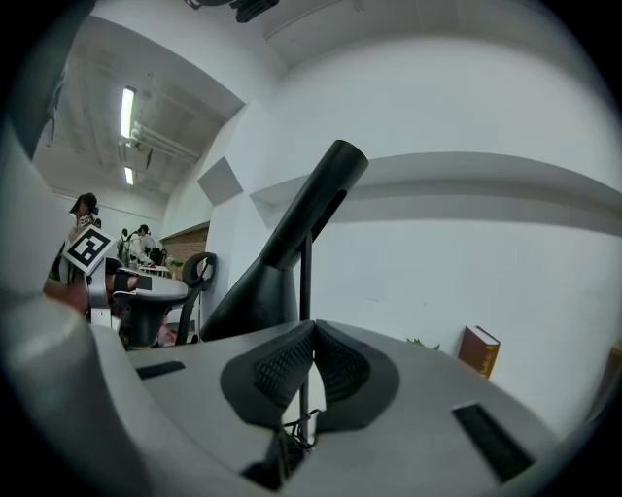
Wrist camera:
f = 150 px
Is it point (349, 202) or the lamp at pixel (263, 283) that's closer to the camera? The lamp at pixel (263, 283) is the nearer one.
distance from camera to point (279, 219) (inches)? Somewhere near 29.5 in.
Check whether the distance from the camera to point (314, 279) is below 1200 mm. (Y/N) Y
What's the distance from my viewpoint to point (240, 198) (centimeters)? The camera is 68.2 cm from point (240, 198).
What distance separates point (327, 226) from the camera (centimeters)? The camera is 60.7 cm from point (327, 226).
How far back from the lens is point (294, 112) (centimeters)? Point (294, 112) sits about 61.4 cm away.
